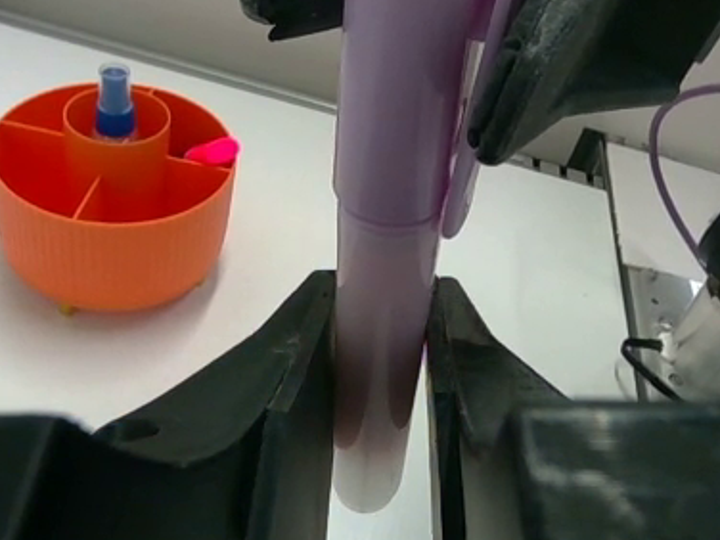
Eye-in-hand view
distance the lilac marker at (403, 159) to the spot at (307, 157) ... 58 centimetres
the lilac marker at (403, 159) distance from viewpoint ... 10 centimetres
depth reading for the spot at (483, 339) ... 11 centimetres
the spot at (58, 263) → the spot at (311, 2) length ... 40 centimetres
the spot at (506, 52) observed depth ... 8 centimetres
